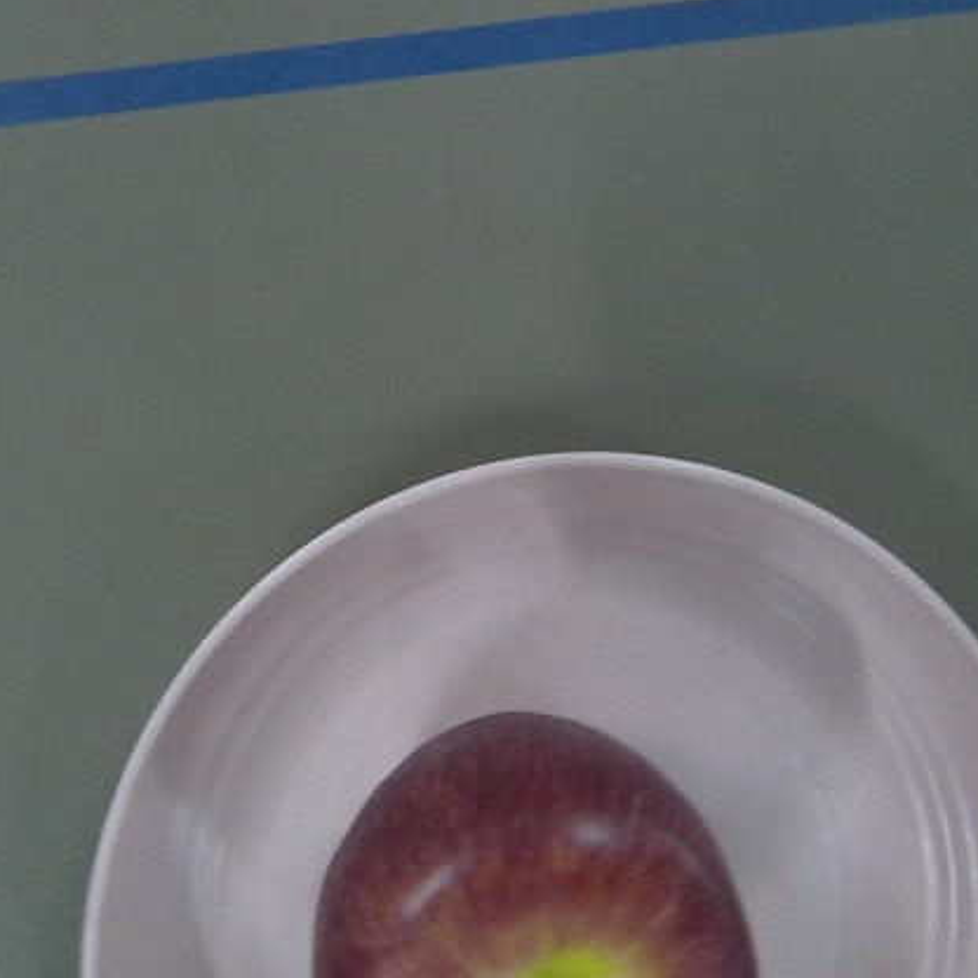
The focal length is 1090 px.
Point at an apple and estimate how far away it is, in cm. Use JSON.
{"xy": [525, 849], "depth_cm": 17.5}
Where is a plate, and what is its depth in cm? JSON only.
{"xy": [666, 603], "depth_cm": 23.8}
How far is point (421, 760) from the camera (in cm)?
19.9
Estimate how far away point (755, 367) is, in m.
0.248
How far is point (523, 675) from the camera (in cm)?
23.9
